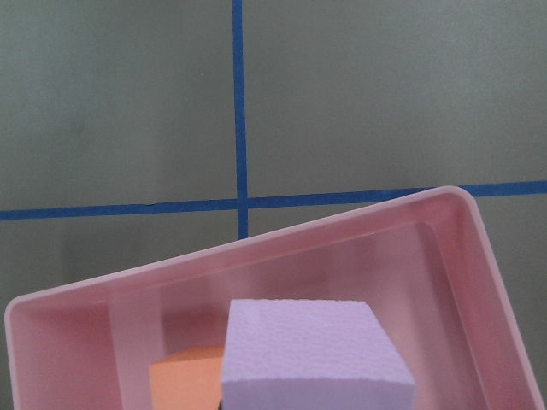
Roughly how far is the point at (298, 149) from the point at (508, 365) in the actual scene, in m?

0.220 m.

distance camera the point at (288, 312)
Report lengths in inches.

4.6 in.

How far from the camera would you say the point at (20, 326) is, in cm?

29.0 cm.

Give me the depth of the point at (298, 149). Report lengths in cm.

35.1 cm.

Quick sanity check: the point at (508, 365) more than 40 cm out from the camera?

No.

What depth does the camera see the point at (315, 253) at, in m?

0.333 m.

